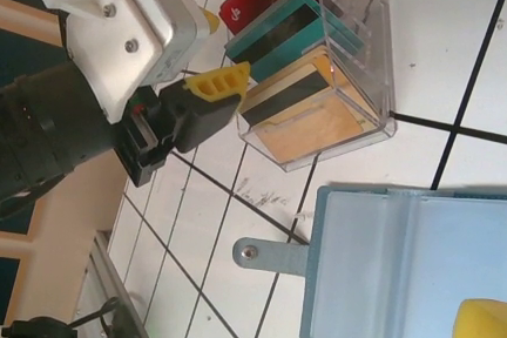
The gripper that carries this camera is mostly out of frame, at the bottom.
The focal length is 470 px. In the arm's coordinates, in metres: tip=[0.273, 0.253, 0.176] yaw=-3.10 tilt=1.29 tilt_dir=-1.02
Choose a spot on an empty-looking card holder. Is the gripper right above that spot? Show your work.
Empty-looking card holder: pixel (437, 269)
Spot straight below the gripper: right of the image
Gap right in the image ≈ -0.051 m
Gap up in the image ≈ 0.047 m
Image right, in the arm's axes = (cos(yaw), sin(yaw)) = (cos(-3.10), sin(-3.10)) = (-0.999, -0.042)
Image up, in the arm's axes = (-sin(yaw), cos(yaw)) = (0.042, -0.999)
Move = gap right * image right + gap up * image up = -0.051 * (-0.999, -0.042) + 0.047 * (0.042, -0.999) = (0.053, -0.045) m
New position = tip + move = (0.273, 0.253) + (0.053, -0.045) = (0.326, 0.208) m
Distance to move = sqrt(0.053^2 + (-0.045)^2) = 0.070 m
Lined up (within 0.02 m)? 0.070 >= 0.02, so no
